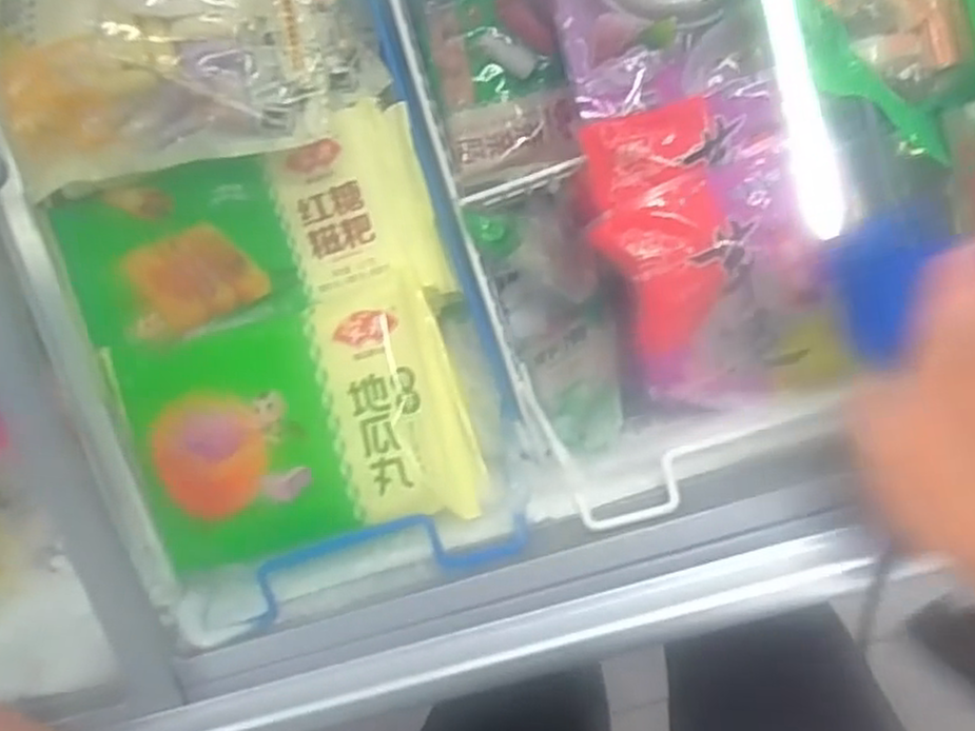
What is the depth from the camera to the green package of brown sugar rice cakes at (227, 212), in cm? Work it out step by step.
Edge pixels: (82, 318), (432, 207)
Real size parallel to the image plane ≈ 27.1 cm
Apparent size = √((432 − 82)² + (318 − 207)²) = 367 px
Focal length ≈ 770 px
Distance = focal length × real size ÷ apparent size = 770 × 27.1 ÷ 367 = 56.9 cm
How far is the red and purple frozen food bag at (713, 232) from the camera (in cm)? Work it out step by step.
Edge pixels: (657, 104), (747, 395)
Real size parallel to the image plane ≈ 21.5 cm
Apparent size = √((747 − 657)² + (395 − 104)²) = 305 px
Distance = focal length × real size ÷ apparent size = 770 × 21.5 ÷ 305 = 54.3 cm
